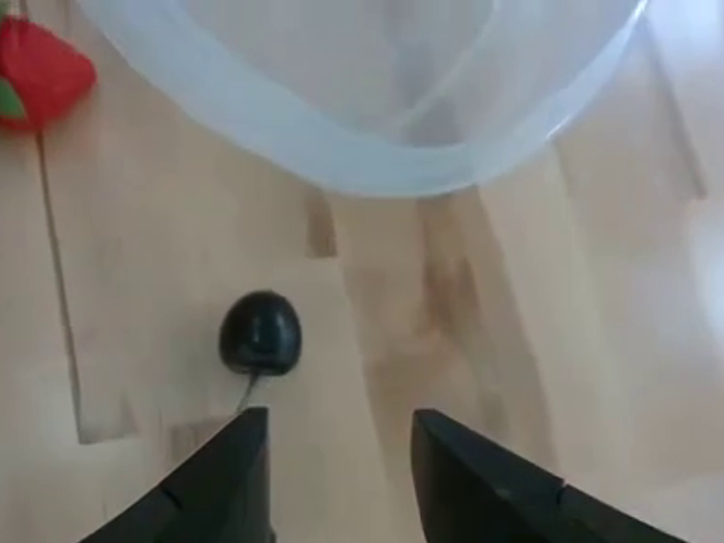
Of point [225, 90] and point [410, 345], point [225, 90] is higher.
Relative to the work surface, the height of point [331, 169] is 3.8 cm.
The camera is 18.3 cm above the work surface.
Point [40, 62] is 2.6 cm above the work surface.
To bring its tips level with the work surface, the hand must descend 7.6 cm.
